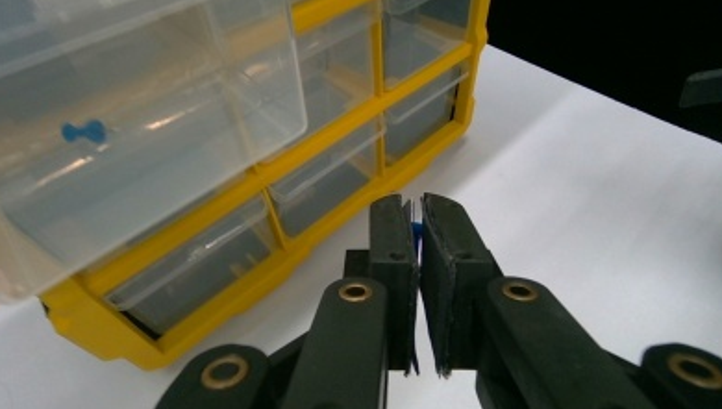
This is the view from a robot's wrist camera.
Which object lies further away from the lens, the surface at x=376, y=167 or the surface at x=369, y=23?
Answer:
The surface at x=376, y=167
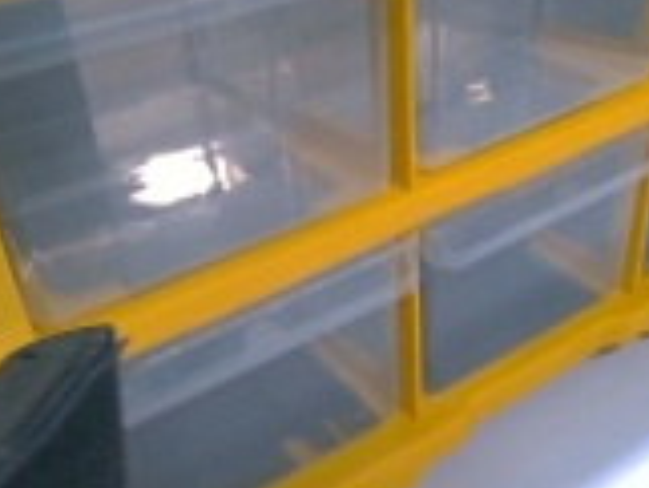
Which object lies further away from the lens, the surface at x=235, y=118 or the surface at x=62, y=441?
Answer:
The surface at x=235, y=118
